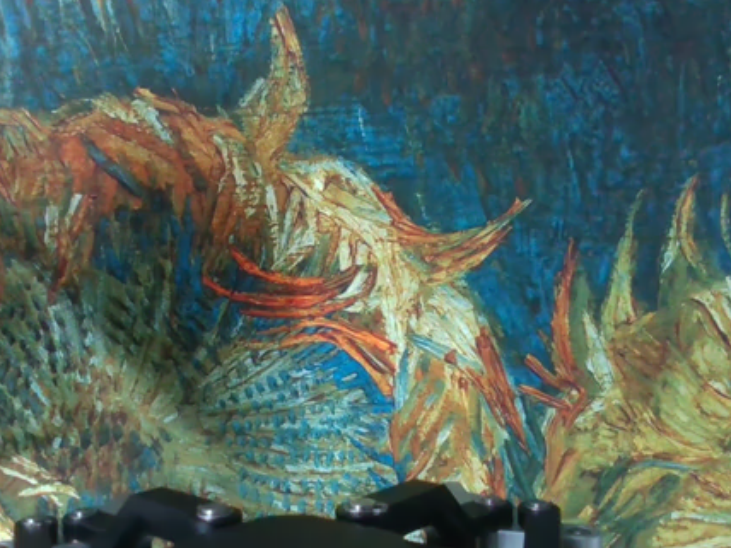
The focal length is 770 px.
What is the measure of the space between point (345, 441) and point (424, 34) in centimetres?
22.6

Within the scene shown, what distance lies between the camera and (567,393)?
0.436 meters

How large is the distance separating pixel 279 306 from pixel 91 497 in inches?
5.70

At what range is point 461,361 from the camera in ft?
1.408

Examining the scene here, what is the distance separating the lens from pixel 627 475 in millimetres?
440

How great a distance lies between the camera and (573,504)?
0.437 m

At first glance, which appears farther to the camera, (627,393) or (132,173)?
(627,393)

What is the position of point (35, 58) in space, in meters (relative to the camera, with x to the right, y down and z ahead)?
(-0.178, -0.116, 0.405)

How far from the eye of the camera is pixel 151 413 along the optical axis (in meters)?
0.411

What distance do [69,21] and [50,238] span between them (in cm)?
11.8

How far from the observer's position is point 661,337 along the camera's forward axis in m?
0.441

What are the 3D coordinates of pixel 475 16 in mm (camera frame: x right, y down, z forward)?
(60, -141, 430)

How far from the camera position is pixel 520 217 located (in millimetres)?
433

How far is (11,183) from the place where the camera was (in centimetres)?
40.3

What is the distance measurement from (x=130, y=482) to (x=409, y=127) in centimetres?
24.6

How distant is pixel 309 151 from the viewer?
1.381 feet

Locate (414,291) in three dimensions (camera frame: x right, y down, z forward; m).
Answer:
(0.027, 0.009, 0.427)

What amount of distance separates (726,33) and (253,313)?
11.88 inches

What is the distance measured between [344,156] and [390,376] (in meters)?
0.123
